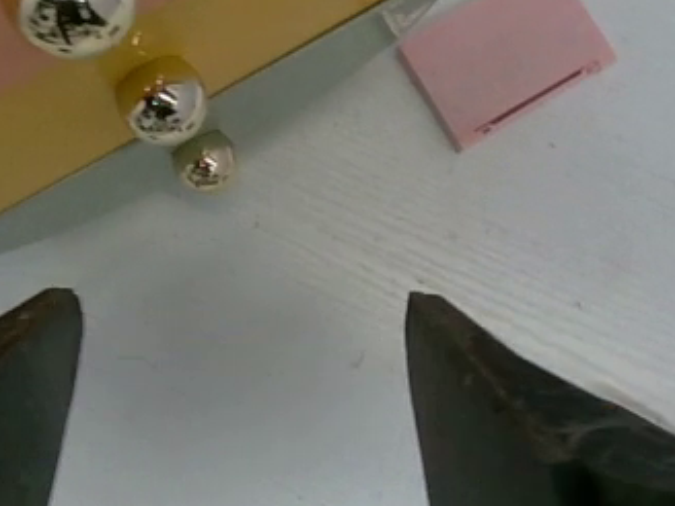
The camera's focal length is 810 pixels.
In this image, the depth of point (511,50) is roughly 33 centimetres.
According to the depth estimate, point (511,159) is 34 centimetres from the camera.
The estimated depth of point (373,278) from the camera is 34 centimetres.
